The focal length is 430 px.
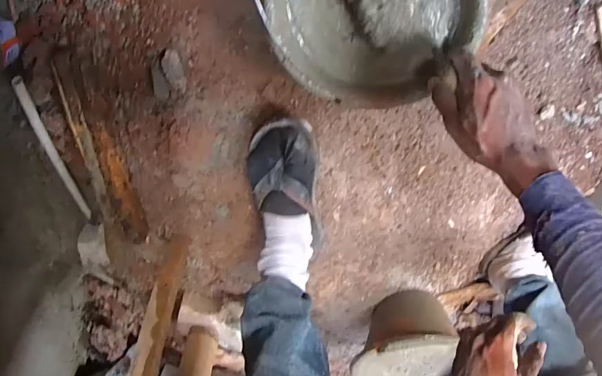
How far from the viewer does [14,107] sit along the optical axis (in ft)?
2.381

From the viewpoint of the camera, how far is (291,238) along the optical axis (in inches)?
26.57

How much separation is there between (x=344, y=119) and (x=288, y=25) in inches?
9.68

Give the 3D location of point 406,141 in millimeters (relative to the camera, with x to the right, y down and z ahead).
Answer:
(179, -80, 707)

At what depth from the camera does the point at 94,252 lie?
1.025 metres

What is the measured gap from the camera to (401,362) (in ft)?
2.610

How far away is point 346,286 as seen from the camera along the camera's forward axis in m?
0.869

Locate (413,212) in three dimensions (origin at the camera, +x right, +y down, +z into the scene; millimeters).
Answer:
(210, 47, 778)

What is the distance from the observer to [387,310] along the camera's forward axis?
33.22 inches

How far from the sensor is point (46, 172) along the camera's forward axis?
90.5cm

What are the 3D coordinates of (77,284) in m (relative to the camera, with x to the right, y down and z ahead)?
(-0.659, 0.285, 1.093)

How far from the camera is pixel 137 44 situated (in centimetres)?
62.6

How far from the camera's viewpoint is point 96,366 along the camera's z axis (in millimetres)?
1147
